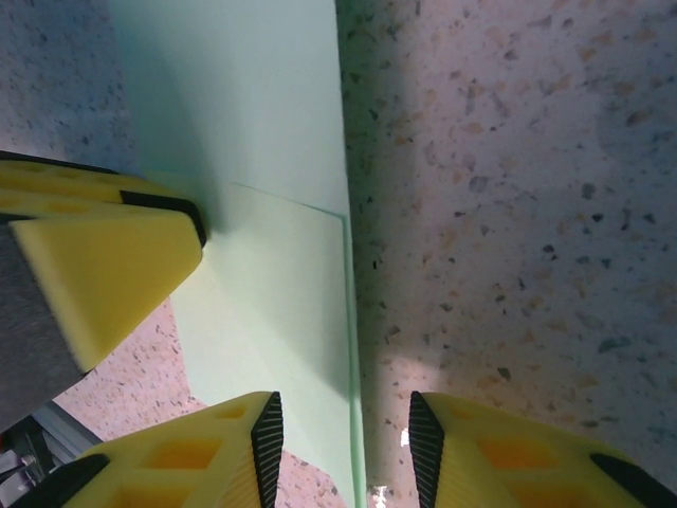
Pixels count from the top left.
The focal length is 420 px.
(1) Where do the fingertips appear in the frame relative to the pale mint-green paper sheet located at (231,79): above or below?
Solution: In the frame, the fingertips are below the pale mint-green paper sheet located at (231,79).
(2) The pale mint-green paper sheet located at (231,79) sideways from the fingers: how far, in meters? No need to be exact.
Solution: I'd say 0.03 meters left.
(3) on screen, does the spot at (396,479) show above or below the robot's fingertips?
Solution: The spot at (396,479) appears below the robot's fingertips in the shot.
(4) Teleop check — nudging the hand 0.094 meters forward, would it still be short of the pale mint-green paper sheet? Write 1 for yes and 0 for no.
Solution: 0
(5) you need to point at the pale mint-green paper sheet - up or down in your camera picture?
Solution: The answer is up.
